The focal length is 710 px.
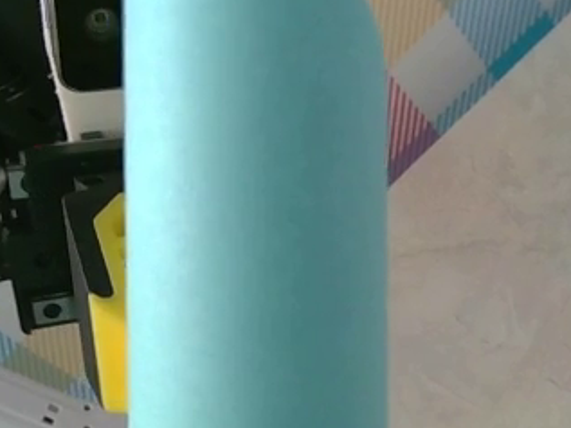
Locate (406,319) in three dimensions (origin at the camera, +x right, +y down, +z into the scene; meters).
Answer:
(0.109, 0.096, 0.641)

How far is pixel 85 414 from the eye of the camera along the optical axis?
52.9 cm

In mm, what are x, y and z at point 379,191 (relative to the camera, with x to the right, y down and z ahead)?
(8, -2, 63)

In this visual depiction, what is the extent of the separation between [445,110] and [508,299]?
342 mm

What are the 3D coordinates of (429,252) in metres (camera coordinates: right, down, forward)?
(0.136, 0.038, 0.680)

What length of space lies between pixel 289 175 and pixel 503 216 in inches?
24.42

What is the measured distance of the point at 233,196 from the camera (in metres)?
0.06

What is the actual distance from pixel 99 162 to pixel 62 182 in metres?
0.01

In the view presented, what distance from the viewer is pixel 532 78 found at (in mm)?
755

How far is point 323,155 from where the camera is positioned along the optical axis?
5.8 centimetres

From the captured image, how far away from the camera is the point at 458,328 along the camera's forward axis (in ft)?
1.93

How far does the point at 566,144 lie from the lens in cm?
65.0

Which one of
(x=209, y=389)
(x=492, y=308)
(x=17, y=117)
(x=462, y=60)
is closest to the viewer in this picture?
(x=209, y=389)

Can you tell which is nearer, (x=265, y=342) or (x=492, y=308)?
(x=265, y=342)

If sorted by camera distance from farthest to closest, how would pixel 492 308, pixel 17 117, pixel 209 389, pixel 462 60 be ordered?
pixel 462 60 → pixel 492 308 → pixel 17 117 → pixel 209 389

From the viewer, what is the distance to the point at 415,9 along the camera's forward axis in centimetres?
80.2

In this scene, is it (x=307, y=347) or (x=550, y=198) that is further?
(x=550, y=198)

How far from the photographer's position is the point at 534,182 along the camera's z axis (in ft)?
2.12

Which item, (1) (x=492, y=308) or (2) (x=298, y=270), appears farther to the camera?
(1) (x=492, y=308)

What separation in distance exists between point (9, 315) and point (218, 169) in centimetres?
78.3

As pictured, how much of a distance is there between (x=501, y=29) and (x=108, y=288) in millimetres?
764

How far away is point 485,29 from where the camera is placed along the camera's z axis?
835 mm
